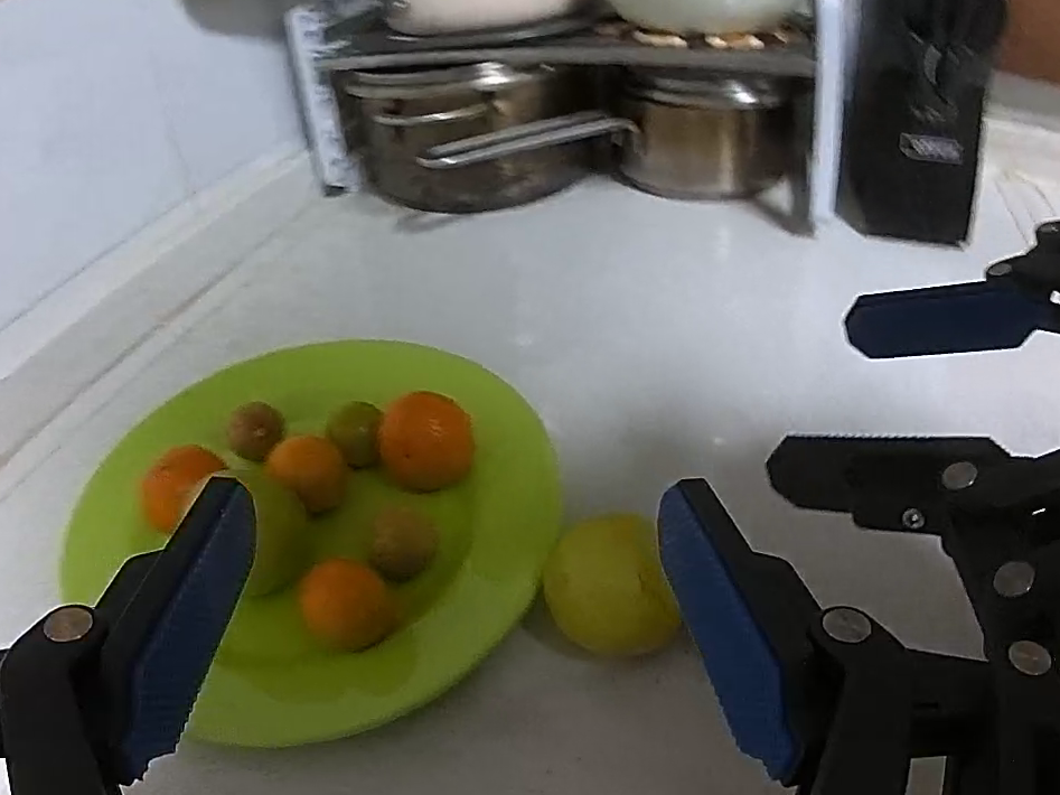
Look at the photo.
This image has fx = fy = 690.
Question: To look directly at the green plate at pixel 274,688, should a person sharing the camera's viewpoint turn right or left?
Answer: left

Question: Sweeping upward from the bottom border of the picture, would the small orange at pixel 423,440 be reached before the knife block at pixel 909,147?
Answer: yes

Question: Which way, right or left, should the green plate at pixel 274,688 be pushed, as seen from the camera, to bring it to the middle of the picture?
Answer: right

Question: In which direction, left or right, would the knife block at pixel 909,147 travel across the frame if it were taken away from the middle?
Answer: right

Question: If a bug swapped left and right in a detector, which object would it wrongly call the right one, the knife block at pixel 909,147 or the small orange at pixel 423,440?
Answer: the small orange

